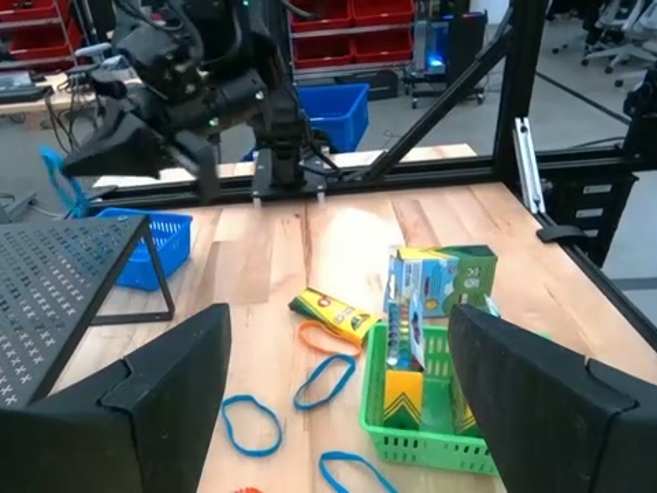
The sideways and vertical offset from the gripper's axis to the green basket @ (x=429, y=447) is 8.2 centimeters to the right and 19.1 centimeters down.
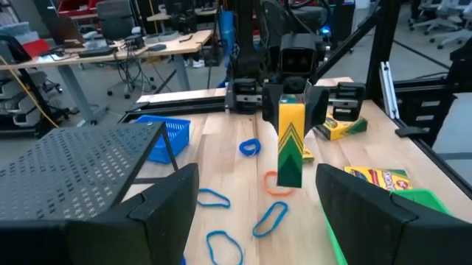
The sideways and vertical offset from the gripper's axis to the green basket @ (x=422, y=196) is 24.5 centimeters to the right and 13.7 centimeters down.
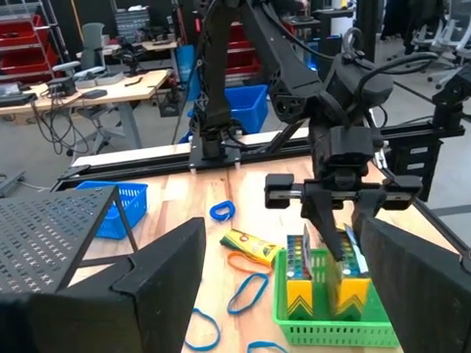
The sideways and vertical offset from the gripper's axis to the green basket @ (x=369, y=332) is 11.0 centimeters to the right and 21.7 centimeters down.
